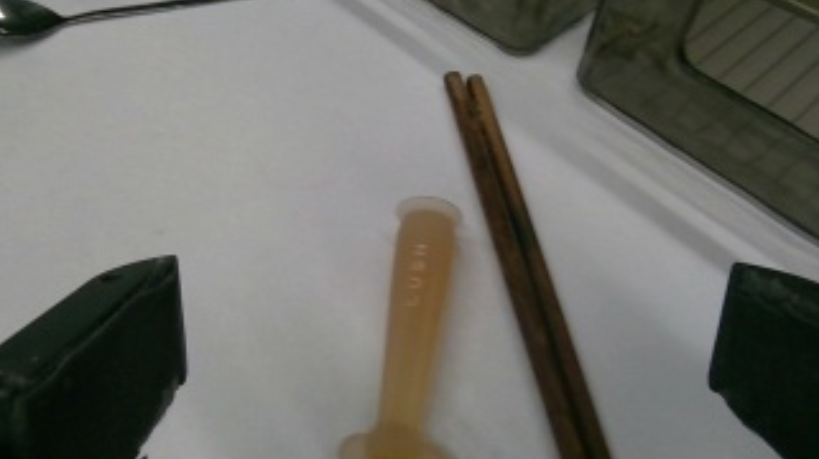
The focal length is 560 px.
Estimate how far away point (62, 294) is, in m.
0.177
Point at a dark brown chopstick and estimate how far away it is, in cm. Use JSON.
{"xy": [542, 322], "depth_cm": 16.1}
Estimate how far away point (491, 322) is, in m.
0.165
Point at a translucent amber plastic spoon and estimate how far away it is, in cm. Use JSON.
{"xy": [391, 450], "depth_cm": 13.6}
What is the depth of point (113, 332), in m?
0.068
